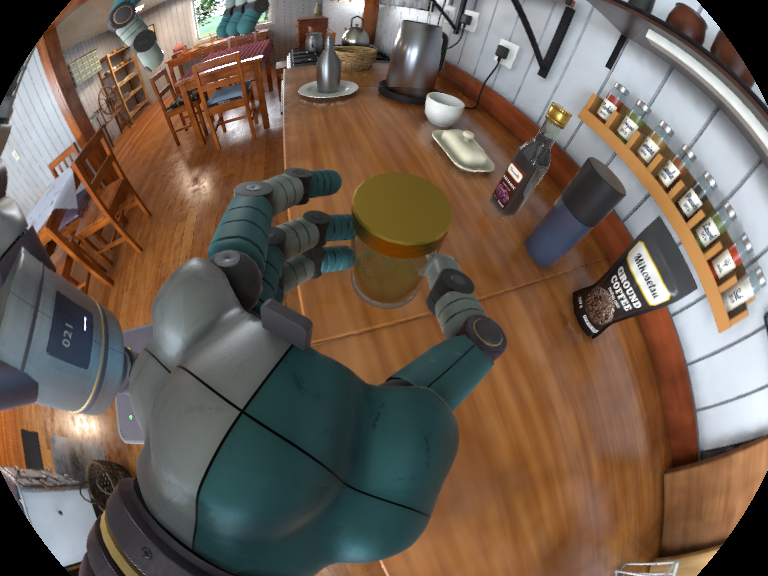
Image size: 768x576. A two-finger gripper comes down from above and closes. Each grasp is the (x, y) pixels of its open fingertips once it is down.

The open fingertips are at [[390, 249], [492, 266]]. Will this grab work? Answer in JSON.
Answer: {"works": false, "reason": "finger_hits_object"}

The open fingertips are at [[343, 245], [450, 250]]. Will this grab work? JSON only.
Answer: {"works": true}

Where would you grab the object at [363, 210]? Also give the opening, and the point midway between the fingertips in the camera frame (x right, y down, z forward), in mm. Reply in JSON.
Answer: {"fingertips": [[345, 217], [448, 242]], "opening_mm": 90, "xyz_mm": [11, -49, 211]}

